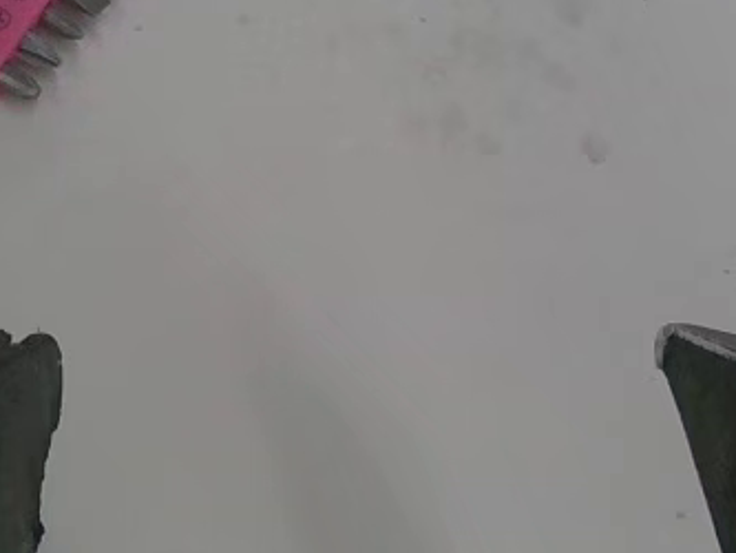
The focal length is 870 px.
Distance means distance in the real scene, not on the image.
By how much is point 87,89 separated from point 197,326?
0.054 m

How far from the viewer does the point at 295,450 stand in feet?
0.520

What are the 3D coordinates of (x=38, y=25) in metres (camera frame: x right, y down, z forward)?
(-0.065, -0.049, 0.164)

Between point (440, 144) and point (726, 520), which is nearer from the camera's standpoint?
point (726, 520)

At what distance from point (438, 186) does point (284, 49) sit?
45 millimetres

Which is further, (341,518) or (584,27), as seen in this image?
(584,27)

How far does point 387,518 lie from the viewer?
0.521 ft

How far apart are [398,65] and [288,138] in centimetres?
3.4

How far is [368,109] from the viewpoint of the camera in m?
0.191

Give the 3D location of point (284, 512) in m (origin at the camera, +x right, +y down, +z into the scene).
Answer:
(-0.015, 0.042, 0.153)

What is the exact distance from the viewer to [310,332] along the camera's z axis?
0.168m

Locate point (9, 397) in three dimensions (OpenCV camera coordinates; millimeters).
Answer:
(-35, 12, 82)

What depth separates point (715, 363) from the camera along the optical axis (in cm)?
9.1

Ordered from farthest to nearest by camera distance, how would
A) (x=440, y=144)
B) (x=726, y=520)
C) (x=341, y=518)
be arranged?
(x=440, y=144)
(x=341, y=518)
(x=726, y=520)

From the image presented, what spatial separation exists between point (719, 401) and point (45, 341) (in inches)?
2.87

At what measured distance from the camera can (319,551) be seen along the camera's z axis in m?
0.153

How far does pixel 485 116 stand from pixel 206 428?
3.81 inches

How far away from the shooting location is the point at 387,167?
7.40 inches

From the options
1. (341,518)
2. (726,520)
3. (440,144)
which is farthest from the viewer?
(440,144)

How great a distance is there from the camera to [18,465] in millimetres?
83

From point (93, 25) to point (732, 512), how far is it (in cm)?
14.6

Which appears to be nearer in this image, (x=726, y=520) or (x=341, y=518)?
(x=726, y=520)

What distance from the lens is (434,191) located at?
19.0 centimetres
